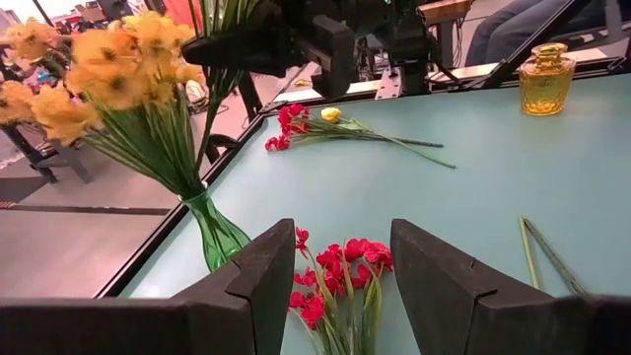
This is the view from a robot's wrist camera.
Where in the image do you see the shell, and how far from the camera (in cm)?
Not in the image.
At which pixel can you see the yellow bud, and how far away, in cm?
column 330, row 114, 68.6 cm
